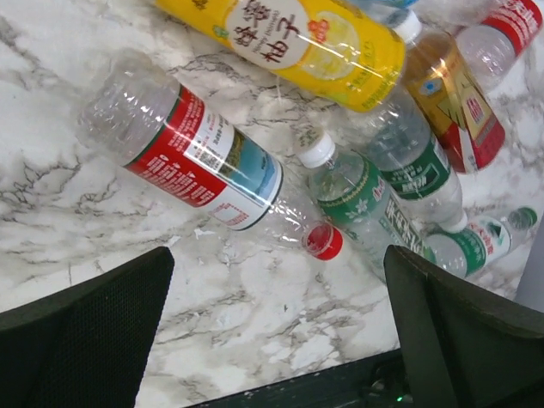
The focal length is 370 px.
To grasp the green label near (419, 178), the jaws have to slide right.
The gripper's remaining advance to be level with the red label near (516, 17) is 28.5 centimetres.
With respect to the gripper tips, the lateral displacement of the red label near (516, 17) is 22.3 centimetres right.
Along where the gripper points, the separation between its tips and the yellow bottle near (306, 36) is 15.2 centimetres.
Centering the tool tip on the yellow bottle near (306, 36) calls for a sideways translation of 1.6 centimetres right.
Ignoring sideways offset, the green label near (419, 178) is ahead of the fingertips along the tool axis by 16.0 centimetres.
